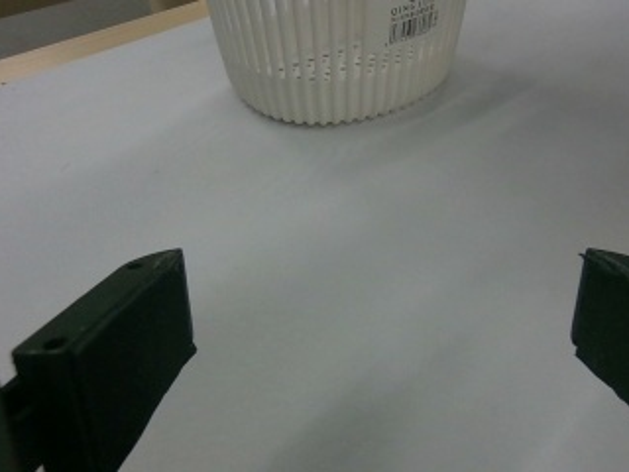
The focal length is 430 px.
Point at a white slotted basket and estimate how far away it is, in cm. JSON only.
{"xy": [331, 61], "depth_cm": 22.3}
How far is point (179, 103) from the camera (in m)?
0.279
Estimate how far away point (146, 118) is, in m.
0.267
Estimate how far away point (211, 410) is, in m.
0.147
